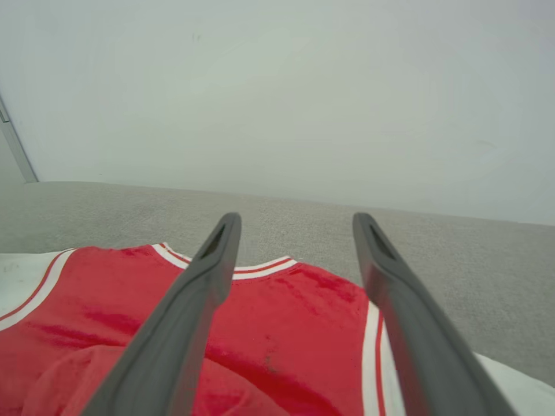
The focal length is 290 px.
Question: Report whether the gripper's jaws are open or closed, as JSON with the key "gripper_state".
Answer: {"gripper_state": "open"}

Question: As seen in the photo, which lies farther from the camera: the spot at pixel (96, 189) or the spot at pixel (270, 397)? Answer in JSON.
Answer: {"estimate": "spot at pixel (96, 189)"}

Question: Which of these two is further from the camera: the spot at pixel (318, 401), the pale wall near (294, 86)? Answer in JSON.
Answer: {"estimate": "pale wall near (294, 86)"}

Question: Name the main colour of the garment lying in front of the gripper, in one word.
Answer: red

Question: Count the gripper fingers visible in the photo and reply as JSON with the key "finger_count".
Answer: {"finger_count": 2}

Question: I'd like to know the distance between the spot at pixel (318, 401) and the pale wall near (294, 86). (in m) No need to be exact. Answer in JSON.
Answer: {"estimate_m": 0.52}

